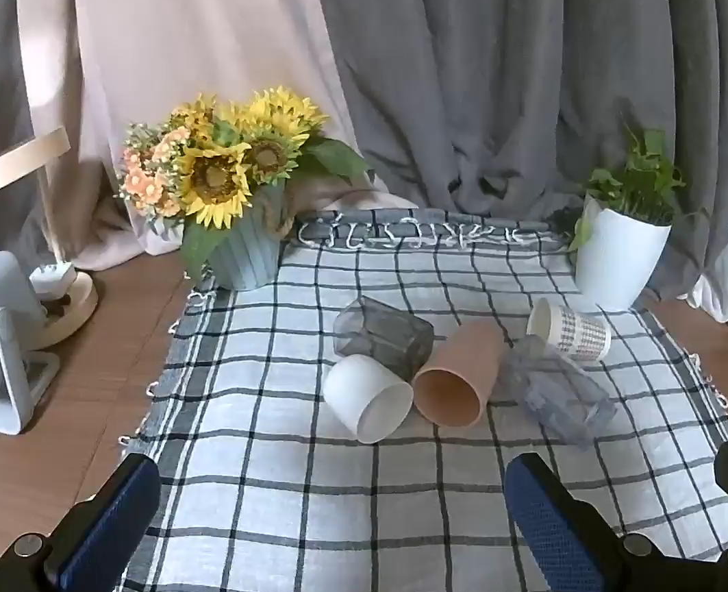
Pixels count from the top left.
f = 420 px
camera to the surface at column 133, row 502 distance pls Approx. 7.6 cm.
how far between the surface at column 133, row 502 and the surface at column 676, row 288 Approx. 76.5 cm.
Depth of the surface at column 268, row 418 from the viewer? Approx. 39.8 cm.
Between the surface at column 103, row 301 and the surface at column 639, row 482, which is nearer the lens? The surface at column 639, row 482.
